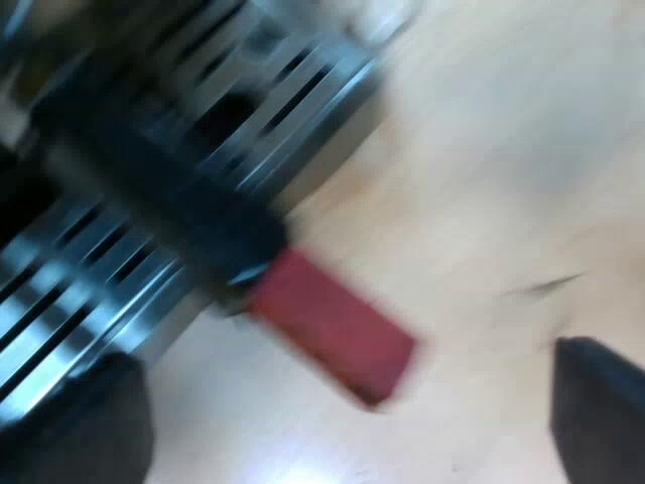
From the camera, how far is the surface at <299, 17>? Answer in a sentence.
The distance from the camera to the surface at <299, 17> comes out to 36.1 cm.
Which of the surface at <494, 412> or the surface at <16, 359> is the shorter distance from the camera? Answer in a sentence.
Measured from the camera, the closer of the surface at <494, 412> and the surface at <16, 359> is the surface at <16, 359>.
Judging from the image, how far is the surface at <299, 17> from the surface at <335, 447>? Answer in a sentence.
Taking depth into account, the surface at <299, 17> and the surface at <335, 447> are 24.6 cm apart.
